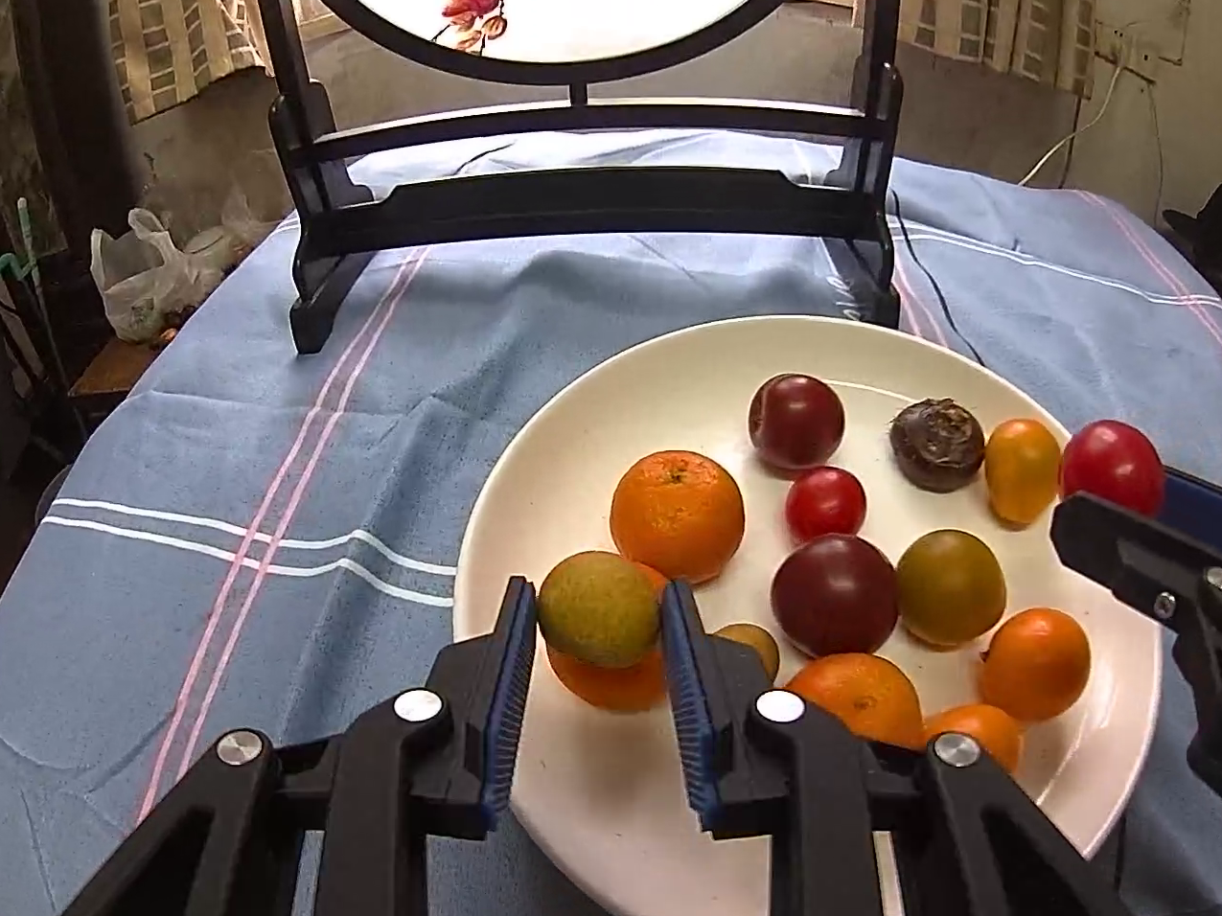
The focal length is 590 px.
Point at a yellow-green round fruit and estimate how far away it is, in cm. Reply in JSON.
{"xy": [595, 597], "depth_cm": 12.1}
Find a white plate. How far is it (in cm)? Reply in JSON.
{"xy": [595, 778], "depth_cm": 15.1}
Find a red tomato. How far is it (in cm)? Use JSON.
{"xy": [824, 501], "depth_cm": 18.8}
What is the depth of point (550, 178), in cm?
31.9
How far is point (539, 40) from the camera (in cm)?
25.6
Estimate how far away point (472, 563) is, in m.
0.18
